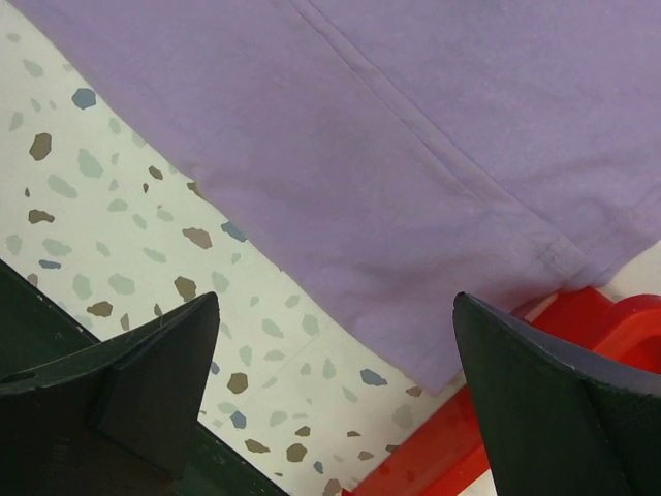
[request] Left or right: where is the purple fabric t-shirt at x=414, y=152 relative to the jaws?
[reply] right
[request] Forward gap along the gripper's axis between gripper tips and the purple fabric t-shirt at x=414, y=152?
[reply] 4.4 in
